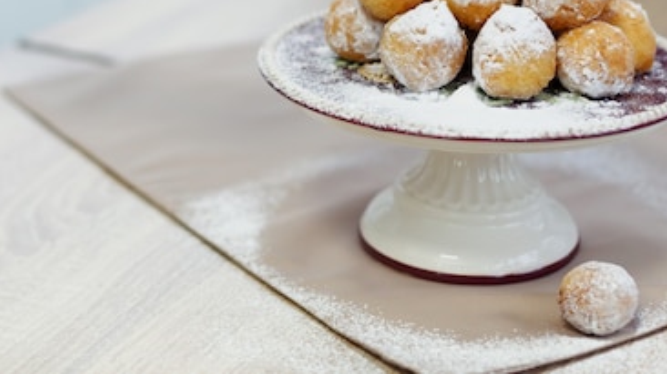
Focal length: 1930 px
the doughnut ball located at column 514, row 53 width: 42 mm
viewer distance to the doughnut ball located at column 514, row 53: 885 mm
